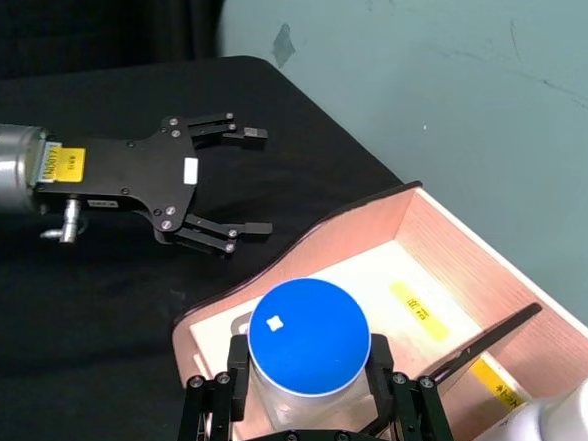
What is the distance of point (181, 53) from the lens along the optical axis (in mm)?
856

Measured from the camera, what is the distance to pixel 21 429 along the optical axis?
0.865ft

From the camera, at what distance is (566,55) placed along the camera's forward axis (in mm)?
323

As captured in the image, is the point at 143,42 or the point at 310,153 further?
the point at 143,42

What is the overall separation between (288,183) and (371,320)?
0.266 metres

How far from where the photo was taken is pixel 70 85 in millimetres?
610

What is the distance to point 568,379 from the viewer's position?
0.222 meters

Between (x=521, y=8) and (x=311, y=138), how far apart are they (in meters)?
0.296

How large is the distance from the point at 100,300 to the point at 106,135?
272 millimetres

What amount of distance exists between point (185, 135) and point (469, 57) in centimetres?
30.0

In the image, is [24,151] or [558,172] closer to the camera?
[24,151]

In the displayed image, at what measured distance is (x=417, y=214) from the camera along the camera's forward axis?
288 mm

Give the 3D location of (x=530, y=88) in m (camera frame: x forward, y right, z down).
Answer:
(0.354, 0.213, -0.119)

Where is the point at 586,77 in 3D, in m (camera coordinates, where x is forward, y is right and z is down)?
(0.315, 0.234, -0.114)

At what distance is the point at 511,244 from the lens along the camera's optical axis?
414 millimetres

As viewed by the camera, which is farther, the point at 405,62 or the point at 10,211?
the point at 405,62

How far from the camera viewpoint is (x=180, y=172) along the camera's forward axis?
26.4 centimetres

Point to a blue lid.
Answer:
[308,334]
